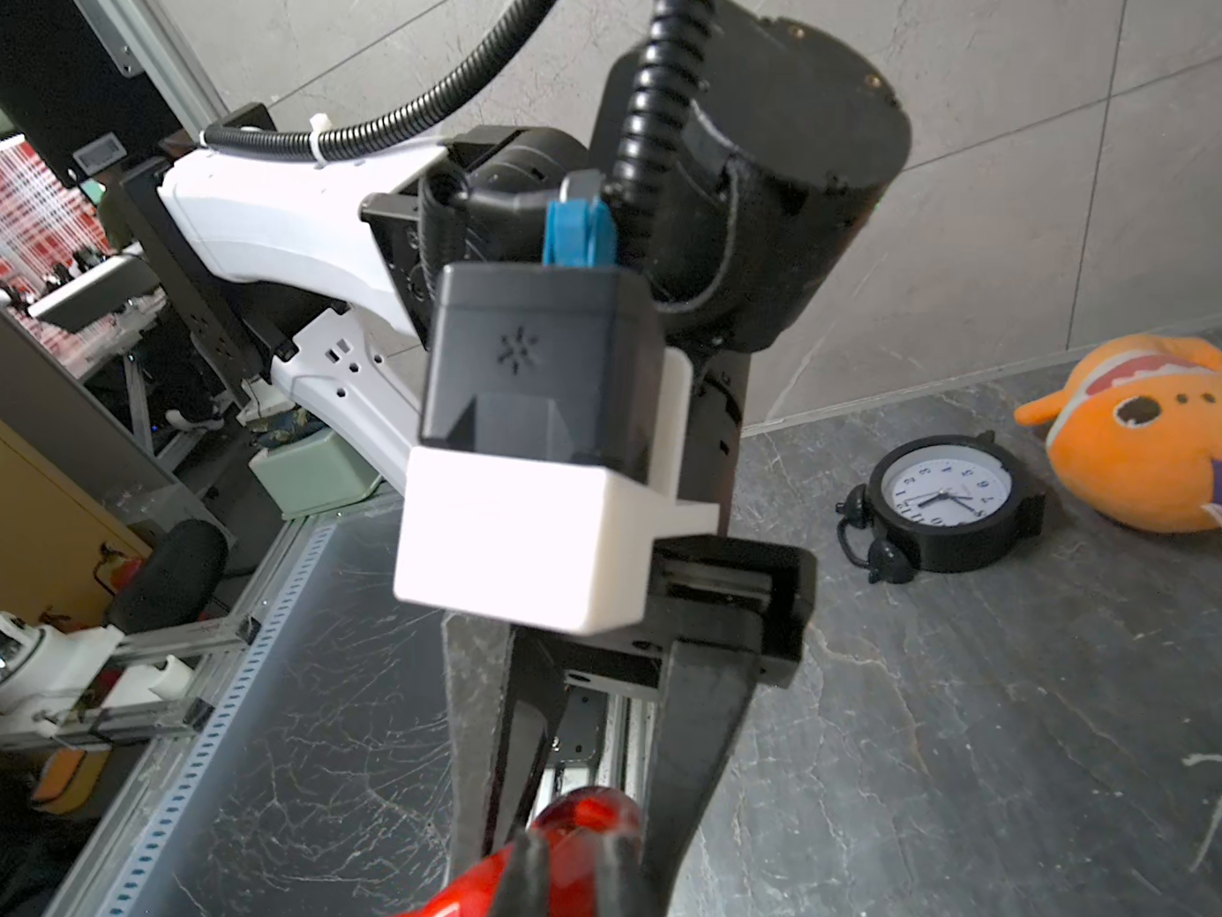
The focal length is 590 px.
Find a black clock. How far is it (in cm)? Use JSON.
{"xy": [948, 502], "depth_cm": 45.5}
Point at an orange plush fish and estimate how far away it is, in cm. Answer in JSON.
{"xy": [1171, 443], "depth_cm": 36.0}
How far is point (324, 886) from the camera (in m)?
0.48
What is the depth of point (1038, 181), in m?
0.52
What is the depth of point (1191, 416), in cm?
36.0
